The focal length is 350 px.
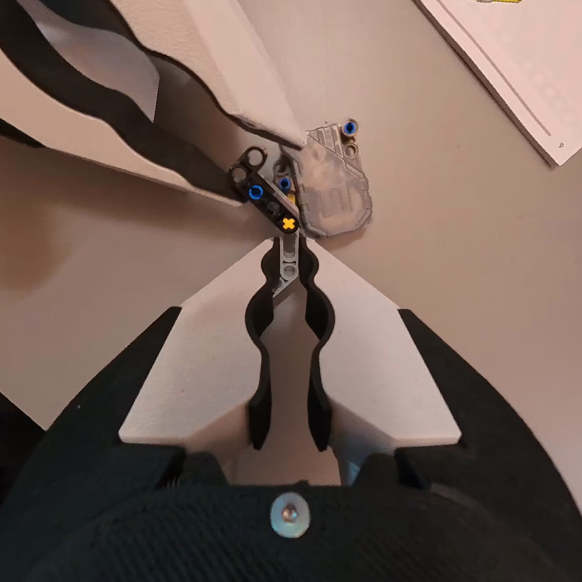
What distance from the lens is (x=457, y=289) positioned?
182 mm

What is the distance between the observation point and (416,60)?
158mm

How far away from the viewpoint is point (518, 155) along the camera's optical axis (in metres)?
0.167

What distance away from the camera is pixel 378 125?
0.164 meters

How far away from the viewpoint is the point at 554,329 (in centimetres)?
18.6

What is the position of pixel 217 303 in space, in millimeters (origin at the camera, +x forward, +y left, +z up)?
(96, 20, -3)

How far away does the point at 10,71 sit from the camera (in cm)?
8.8

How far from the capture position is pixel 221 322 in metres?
0.090

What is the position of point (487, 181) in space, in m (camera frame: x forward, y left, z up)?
(0.170, -0.097, 0.055)

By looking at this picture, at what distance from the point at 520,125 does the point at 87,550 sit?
0.211 metres

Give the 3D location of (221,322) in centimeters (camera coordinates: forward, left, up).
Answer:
(9.0, 1.8, -0.8)

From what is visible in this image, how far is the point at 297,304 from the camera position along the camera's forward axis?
185 millimetres

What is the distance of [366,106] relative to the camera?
0.162 meters
